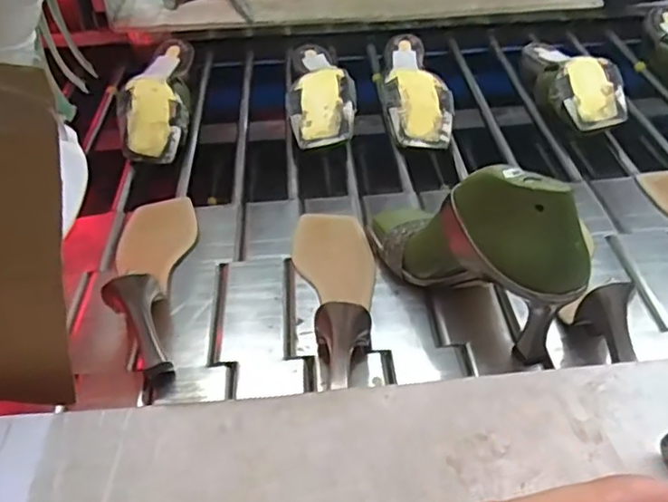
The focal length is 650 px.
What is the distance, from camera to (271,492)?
1.274 feet

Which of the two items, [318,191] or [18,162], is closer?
[18,162]

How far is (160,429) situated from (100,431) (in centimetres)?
4.0

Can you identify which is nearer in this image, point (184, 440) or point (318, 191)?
point (184, 440)

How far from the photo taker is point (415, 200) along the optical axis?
69.6 cm

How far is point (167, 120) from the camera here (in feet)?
2.516

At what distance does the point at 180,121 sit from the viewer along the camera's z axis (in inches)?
30.26

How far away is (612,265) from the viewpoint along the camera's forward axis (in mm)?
613

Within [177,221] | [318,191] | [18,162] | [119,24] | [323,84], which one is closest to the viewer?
[18,162]

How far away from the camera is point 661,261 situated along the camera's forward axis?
0.611m

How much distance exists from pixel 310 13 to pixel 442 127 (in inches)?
13.77

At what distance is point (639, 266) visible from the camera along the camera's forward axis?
0.606 m

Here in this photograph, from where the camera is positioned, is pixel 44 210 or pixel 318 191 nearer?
pixel 44 210

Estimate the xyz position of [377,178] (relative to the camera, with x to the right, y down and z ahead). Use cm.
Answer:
(7.4, -12.3, 108.8)

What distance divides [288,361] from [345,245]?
0.469 ft

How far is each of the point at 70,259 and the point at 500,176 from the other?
44.7 centimetres

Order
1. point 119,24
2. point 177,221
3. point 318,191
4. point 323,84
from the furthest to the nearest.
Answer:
point 318,191 → point 119,24 → point 323,84 → point 177,221

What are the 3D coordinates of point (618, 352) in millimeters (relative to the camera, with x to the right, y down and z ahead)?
(219, 78, 497)

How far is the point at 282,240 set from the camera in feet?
2.116

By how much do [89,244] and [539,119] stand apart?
580 mm

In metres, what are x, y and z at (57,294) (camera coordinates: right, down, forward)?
(-0.176, 0.027, 0.412)

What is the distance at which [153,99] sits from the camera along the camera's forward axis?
0.772 metres

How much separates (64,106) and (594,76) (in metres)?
0.621
